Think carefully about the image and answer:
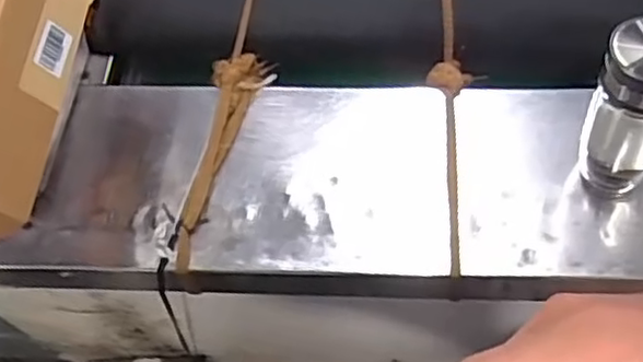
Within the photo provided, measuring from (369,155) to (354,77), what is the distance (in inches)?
6.43

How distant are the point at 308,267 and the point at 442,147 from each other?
19.9 cm

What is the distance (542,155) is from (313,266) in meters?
0.28

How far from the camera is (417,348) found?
108.6 centimetres

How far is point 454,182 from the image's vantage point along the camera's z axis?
74.9 cm

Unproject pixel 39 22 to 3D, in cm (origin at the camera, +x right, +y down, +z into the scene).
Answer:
(-26.2, -14.9, 68.4)

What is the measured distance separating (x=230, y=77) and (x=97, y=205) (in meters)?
0.20

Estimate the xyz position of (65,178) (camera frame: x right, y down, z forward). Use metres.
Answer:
(-0.288, -0.003, 0.828)

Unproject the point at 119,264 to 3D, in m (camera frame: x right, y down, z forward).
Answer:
(-0.205, 0.085, 0.745)

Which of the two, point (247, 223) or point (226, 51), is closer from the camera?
point (247, 223)

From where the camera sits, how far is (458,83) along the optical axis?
809mm

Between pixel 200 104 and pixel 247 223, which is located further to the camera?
pixel 200 104

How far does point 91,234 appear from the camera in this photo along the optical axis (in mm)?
772

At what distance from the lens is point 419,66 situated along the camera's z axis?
0.90 m

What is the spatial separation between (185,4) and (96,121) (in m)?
0.18

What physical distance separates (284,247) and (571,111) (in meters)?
0.35

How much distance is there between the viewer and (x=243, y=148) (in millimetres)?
802

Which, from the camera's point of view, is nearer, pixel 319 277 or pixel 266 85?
pixel 319 277

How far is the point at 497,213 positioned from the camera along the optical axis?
72.5 cm

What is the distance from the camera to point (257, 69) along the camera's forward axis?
85.2 centimetres

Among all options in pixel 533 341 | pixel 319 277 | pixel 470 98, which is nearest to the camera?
pixel 533 341

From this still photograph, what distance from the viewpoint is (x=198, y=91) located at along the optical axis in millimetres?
854

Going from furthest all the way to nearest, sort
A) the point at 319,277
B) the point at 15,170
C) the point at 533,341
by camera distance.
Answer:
the point at 319,277
the point at 15,170
the point at 533,341
